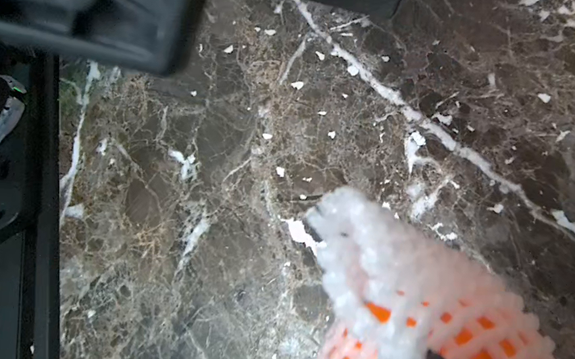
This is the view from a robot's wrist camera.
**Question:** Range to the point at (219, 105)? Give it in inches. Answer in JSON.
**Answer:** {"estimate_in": 11.8}

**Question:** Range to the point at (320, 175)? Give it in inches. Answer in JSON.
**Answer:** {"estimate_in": 9.5}

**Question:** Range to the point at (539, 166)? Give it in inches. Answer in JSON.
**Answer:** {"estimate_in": 7.2}

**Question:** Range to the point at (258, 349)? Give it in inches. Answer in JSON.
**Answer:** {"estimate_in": 8.6}

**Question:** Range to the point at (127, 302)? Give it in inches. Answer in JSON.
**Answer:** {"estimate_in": 10.5}

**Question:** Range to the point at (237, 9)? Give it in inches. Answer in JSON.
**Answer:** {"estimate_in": 13.1}

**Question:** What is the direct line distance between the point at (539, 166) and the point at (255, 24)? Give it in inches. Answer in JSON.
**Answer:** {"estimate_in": 8.4}

